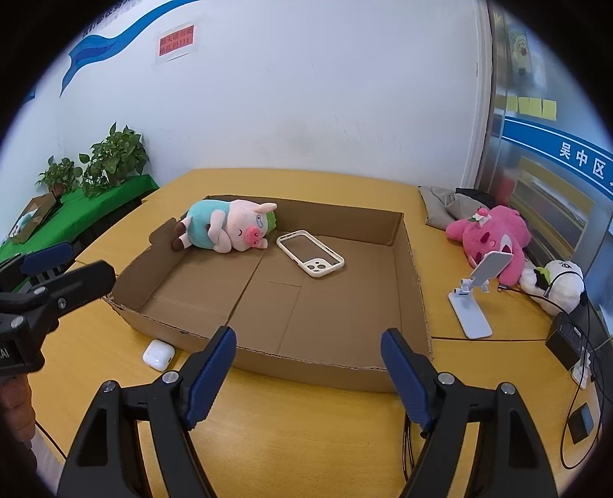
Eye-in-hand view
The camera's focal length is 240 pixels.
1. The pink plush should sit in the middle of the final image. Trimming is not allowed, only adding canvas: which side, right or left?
right
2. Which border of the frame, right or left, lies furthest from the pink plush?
left
